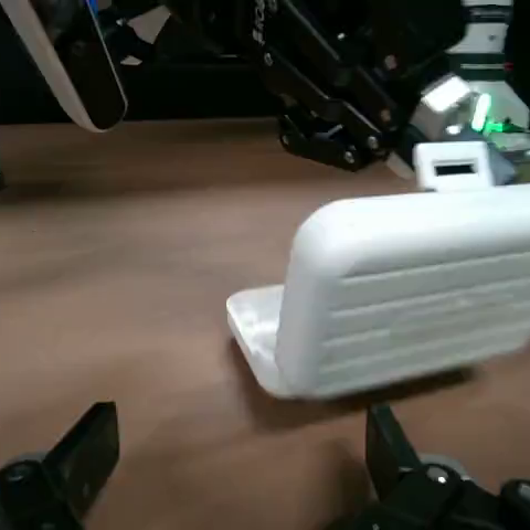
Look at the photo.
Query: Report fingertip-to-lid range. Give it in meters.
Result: ~0.08 m
